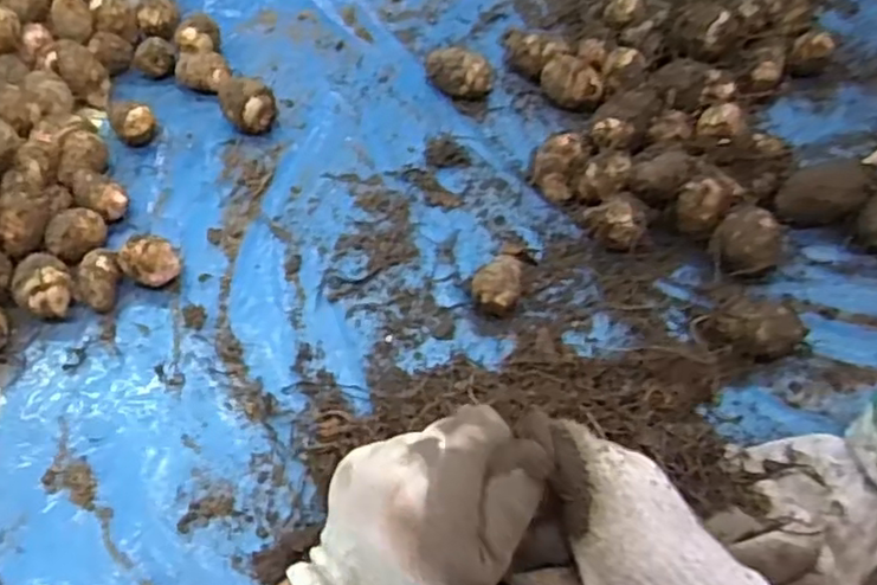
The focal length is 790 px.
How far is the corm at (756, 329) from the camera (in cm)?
49.5
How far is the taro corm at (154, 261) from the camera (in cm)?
55.9
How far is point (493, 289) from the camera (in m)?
0.522
